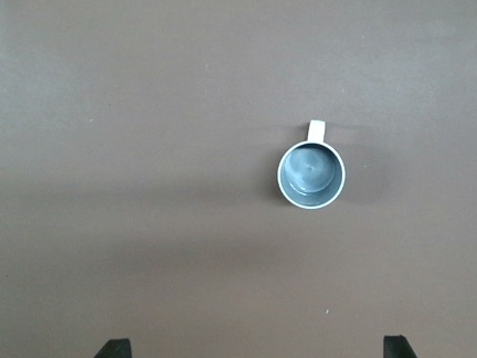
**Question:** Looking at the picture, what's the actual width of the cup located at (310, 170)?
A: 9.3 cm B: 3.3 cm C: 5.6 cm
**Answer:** A

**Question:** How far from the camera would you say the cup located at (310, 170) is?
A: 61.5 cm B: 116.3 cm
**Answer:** A

